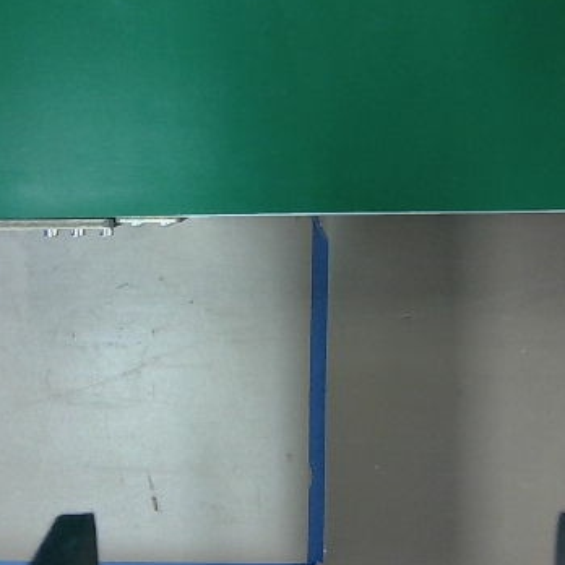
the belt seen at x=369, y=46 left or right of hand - Right
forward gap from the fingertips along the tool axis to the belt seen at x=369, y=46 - 23.1 centimetres
